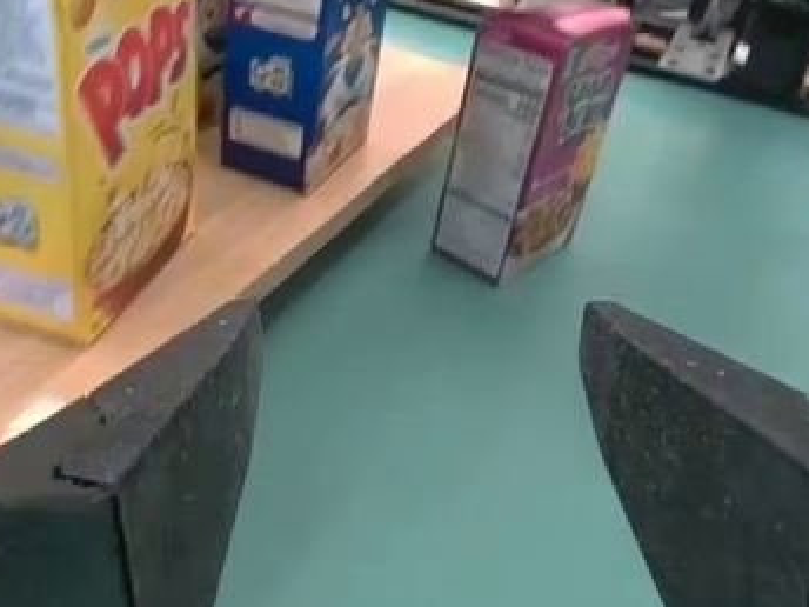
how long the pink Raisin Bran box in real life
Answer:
approximately 12.8 centimetres
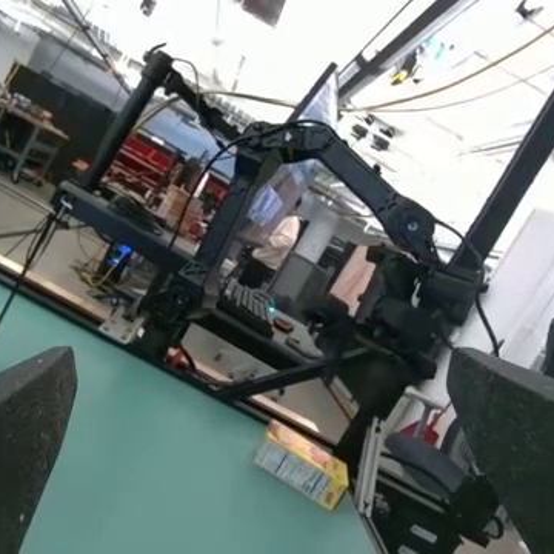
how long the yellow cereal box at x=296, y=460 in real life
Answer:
approximately 11.6 centimetres
